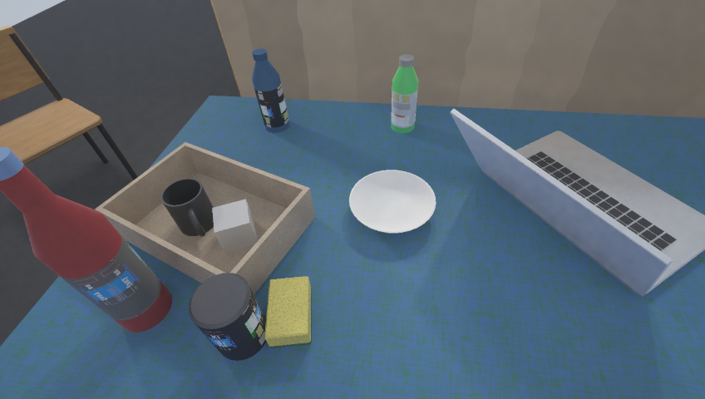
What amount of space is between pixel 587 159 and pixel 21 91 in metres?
2.489

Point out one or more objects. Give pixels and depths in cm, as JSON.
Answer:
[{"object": "mug", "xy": [190, 209], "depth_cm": 58.4}, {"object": "sponge", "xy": [288, 312], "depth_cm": 48.9}, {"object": "bottle", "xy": [86, 250], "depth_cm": 39.4}]

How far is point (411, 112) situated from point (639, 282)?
0.499 m

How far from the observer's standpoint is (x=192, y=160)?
0.730 m

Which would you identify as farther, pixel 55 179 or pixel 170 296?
pixel 55 179

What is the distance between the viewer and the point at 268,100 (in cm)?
77.8

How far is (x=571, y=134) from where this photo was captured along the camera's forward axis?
0.778 meters

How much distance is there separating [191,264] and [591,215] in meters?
0.532

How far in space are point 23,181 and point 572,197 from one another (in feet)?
1.910

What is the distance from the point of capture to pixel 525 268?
556mm

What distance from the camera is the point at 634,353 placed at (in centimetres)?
46.2

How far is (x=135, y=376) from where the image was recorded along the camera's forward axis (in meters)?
0.477

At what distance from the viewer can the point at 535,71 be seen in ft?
3.152

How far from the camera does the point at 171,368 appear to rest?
1.579ft

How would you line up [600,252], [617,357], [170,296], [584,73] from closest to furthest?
[617,357]
[600,252]
[170,296]
[584,73]

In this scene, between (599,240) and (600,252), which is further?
(600,252)

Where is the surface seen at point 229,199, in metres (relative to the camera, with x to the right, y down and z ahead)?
(-0.242, -0.001, 0.694)

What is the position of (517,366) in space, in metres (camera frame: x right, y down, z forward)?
(0.214, 0.216, 0.460)
